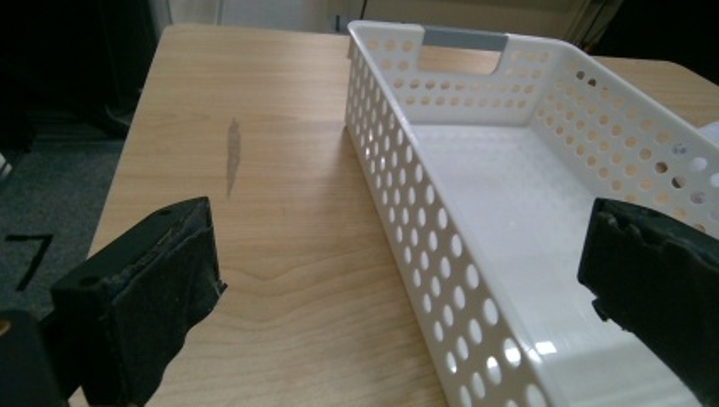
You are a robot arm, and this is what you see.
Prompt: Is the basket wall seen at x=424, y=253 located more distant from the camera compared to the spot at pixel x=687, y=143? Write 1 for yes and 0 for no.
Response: 0

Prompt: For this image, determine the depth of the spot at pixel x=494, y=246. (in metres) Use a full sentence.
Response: The distance between the lens and the spot at pixel x=494, y=246 is 0.249 metres.

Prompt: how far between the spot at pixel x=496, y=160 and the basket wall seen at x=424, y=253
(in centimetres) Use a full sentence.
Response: The real-world distance between the spot at pixel x=496, y=160 and the basket wall seen at x=424, y=253 is approximately 17.6 centimetres.

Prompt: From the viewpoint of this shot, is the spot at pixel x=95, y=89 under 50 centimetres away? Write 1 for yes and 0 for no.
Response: 0

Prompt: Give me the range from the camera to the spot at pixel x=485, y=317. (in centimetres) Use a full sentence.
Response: The spot at pixel x=485, y=317 sits 13.6 centimetres from the camera.

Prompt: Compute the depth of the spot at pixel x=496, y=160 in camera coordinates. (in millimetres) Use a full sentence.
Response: From where the picture was taken, the spot at pixel x=496, y=160 is about 322 millimetres away.

